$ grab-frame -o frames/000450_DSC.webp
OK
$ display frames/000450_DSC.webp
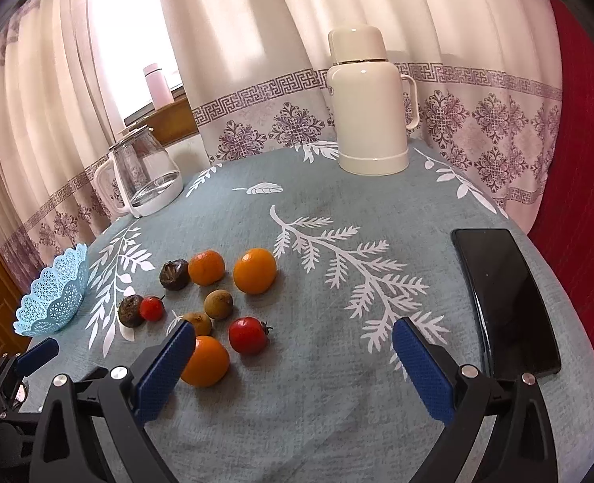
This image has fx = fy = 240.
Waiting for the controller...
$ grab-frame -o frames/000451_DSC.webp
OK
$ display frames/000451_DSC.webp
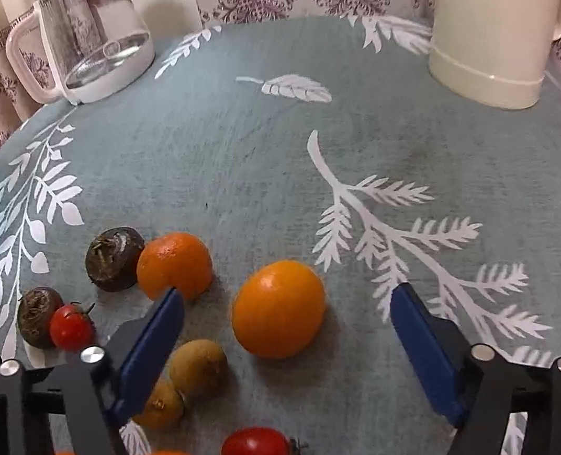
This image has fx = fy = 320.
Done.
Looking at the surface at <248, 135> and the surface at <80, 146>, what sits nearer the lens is the surface at <248, 135>.
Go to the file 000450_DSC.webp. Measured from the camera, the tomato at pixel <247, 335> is 16.7 centimeters away.
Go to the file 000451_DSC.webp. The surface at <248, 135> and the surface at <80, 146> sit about 19.7 centimeters from each other.
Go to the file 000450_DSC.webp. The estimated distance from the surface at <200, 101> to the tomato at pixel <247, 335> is 57.2 centimeters.
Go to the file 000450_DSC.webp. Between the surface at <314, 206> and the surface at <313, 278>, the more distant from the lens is the surface at <314, 206>.
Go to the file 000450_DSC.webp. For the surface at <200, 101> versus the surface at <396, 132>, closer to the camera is the surface at <396, 132>.
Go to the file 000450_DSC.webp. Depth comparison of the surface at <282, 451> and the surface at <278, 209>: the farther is the surface at <278, 209>.
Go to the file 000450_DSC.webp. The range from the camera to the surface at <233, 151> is 60.6 centimeters.
